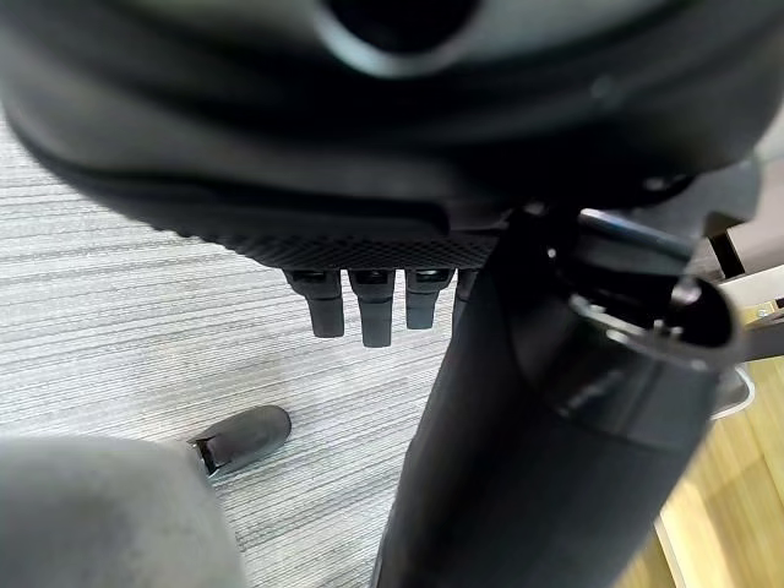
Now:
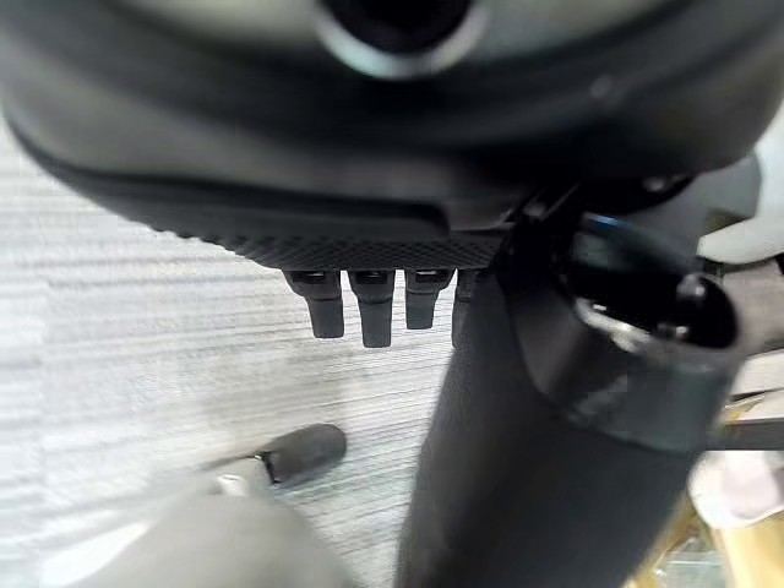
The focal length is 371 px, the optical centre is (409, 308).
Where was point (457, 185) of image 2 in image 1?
on the gripper
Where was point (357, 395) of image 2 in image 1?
[297, 373]
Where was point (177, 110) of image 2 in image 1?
on the gripper
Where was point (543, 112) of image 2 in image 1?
on the gripper
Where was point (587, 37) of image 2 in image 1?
on the gripper
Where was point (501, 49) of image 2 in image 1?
on the gripper
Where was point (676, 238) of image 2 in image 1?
on the gripper
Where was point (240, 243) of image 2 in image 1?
on the gripper
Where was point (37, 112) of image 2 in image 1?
on the gripper
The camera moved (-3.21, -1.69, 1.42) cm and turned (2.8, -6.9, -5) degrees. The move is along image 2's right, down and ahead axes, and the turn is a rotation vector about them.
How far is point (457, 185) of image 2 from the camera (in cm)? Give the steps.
Match in image 1: it moves with the camera, so can't triangulate
Depth by eye ≈ 5.7 cm
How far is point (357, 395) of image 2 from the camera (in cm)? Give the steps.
Match in image 1: (297, 373)
Lens distortion: small
Without the rotation = (297, 373) rotated by (-2.8, 6.9, 5) degrees = (338, 382)
Disparity in x = 338 − 357 = -19 px
Pixels from centre = 338 − 409 = -71 px
Depth = (focal length × move right − pixels from centre × move ahead) / disparity = (371 × (-3.21) − (-71) × 1.42) / (-19) = (-1190.91 − (-100.82)) / (-19) = -1090.09 / (-19) = 57.4 cm
